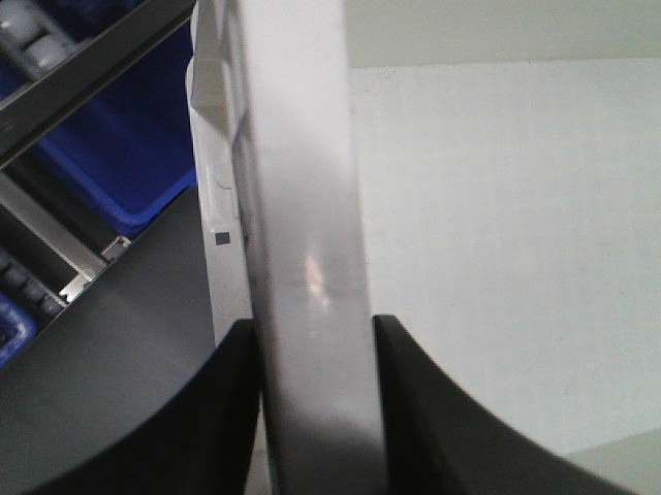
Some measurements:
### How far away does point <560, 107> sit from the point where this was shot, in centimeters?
33.9

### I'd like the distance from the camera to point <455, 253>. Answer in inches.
12.5

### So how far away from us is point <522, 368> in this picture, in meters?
0.324

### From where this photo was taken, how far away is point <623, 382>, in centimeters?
34.2

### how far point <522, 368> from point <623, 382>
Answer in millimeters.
79

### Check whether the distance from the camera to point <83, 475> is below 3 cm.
No

